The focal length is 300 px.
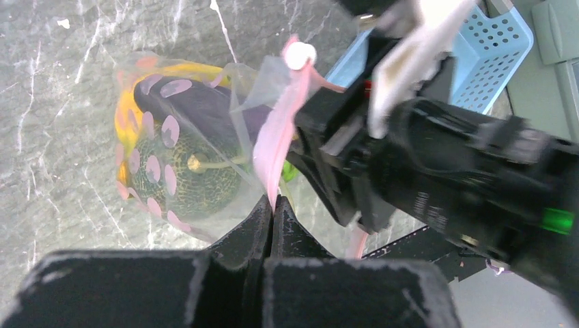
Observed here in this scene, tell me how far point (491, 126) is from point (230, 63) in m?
0.34

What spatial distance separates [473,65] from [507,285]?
1.364 feet

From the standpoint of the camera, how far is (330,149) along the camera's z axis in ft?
0.40

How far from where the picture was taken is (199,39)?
386mm

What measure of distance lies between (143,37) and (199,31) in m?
0.07

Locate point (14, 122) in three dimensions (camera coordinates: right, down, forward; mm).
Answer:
(-317, -50, 338)

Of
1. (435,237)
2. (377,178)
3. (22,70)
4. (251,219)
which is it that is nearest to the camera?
(251,219)

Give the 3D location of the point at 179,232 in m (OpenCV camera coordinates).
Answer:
(-0.147, 0.089, 0.394)

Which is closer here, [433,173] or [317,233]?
[433,173]

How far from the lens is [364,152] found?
4.72 inches

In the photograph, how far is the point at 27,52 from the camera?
33.7 cm

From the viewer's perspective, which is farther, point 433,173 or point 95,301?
point 433,173

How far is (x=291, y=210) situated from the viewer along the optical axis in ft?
0.39

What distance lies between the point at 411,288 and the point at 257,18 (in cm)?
43.5

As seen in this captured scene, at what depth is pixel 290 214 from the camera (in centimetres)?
11.3

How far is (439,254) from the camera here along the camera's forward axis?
508mm

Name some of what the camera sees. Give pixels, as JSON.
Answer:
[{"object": "dark eggplant", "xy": [194, 106]}, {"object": "pink zipper strip", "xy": [280, 136]}, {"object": "netted melon", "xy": [184, 174]}]

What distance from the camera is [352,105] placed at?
0.13 m
